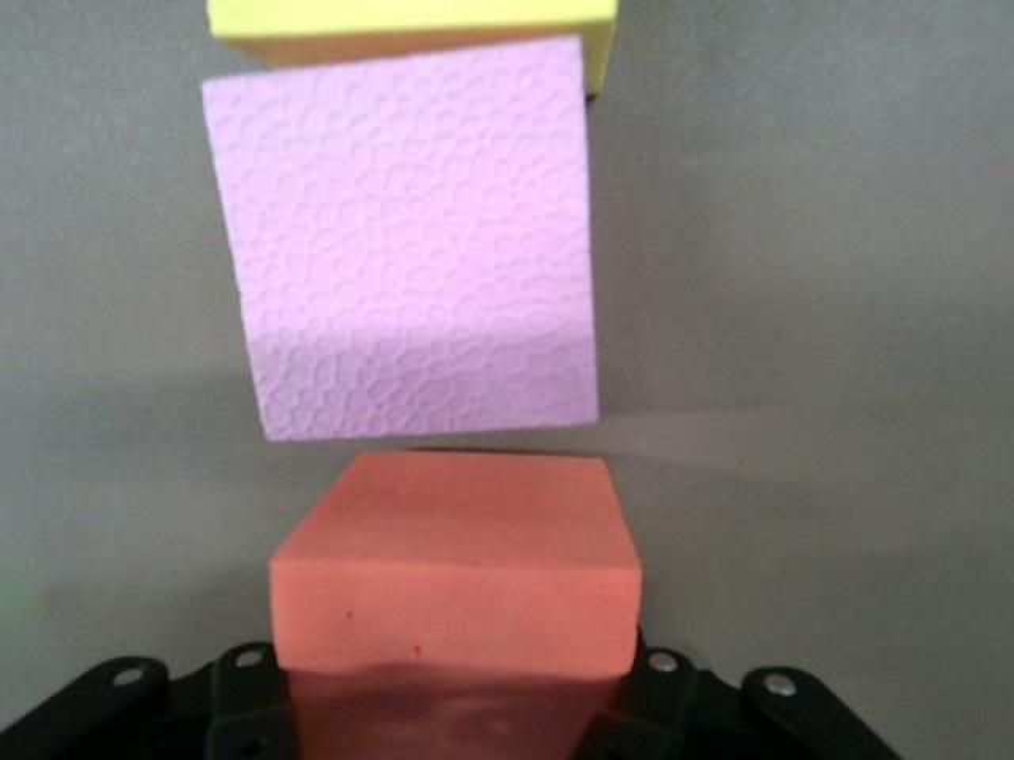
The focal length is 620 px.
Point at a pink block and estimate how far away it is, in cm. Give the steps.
Position in the image: (415, 241)
Endpoints: (390, 59), (431, 432)
Apparent size = sqrt((431 - 390)**2 + (432 - 59)**2) = 375 px
True size ~ 6.0 cm
Depth = focal length * true size / apparent size = 620 * 6.0 / 375 = 9.9 cm
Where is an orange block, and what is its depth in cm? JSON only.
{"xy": [457, 567], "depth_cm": 10.4}
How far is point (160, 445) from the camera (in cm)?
18.0
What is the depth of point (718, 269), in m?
0.155
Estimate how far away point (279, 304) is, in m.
0.103
